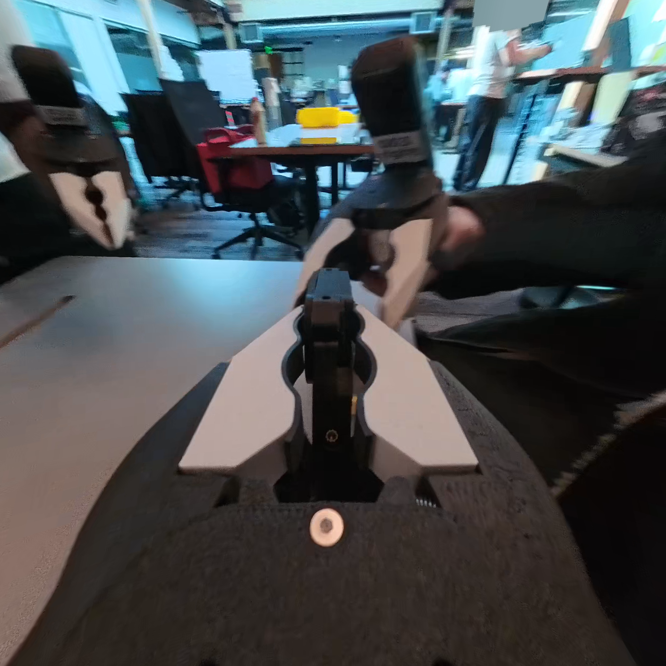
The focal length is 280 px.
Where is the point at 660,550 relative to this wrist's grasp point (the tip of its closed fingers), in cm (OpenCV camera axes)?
(22.7, 16.5, 4.1)

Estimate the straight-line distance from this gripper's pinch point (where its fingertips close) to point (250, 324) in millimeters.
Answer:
296

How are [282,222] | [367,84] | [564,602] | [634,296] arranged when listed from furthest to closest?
[282,222]
[634,296]
[367,84]
[564,602]

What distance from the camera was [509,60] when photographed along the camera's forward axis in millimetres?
2246

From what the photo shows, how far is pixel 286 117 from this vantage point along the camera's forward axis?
101.71 inches

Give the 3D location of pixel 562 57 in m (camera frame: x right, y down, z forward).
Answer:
(2.444, -2.927, 2.972)

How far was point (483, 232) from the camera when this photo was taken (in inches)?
10.65

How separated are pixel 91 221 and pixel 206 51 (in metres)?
6.01

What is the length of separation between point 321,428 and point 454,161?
4784 mm

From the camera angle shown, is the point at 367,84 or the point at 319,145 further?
the point at 319,145

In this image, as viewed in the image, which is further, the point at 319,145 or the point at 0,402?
the point at 319,145

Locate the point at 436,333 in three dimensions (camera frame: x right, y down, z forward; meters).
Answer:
(0.154, 0.001, 0.416)

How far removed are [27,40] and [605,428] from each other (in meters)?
0.81

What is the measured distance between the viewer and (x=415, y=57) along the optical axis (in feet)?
0.52

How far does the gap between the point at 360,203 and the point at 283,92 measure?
5.66 meters

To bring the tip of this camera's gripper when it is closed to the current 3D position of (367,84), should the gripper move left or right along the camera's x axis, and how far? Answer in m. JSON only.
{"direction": "right", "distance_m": 0.022}

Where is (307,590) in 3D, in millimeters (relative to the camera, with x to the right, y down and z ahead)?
(-4, 39, 43)

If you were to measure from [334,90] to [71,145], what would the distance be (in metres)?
6.18

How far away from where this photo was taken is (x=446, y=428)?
7.2cm

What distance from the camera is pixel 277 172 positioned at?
2.75m

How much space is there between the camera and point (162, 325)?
0.42 meters

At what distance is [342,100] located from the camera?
14.365ft

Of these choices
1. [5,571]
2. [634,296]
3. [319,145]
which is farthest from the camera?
[319,145]

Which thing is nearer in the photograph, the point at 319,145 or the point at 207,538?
the point at 207,538

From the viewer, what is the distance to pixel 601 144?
1504 mm

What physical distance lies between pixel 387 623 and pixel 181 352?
0.40m

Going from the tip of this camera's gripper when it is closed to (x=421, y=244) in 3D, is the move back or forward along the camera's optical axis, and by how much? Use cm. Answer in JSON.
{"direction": "forward", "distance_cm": 3.9}
